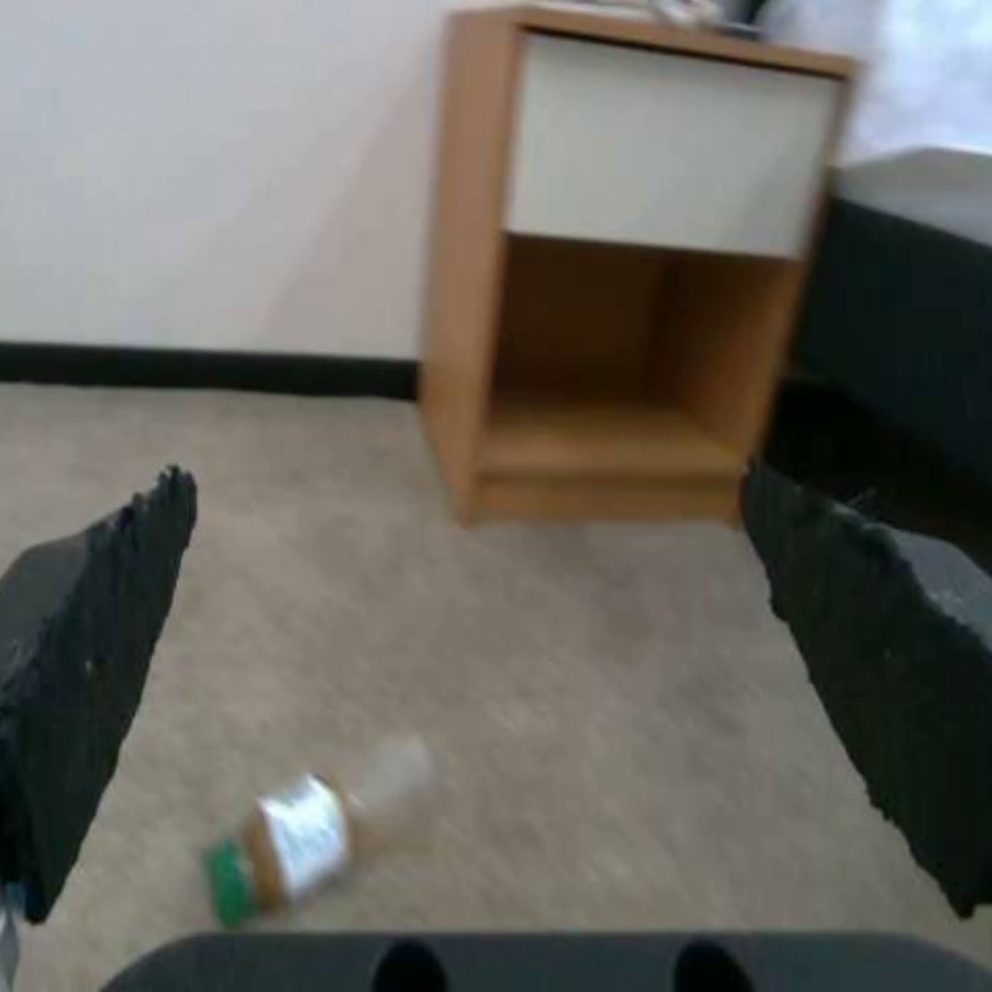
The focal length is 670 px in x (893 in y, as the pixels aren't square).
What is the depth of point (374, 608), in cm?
69.6
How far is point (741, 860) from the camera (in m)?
0.517
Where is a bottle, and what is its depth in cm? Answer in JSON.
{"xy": [321, 824], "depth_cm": 44.0}
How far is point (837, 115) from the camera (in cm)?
70.8
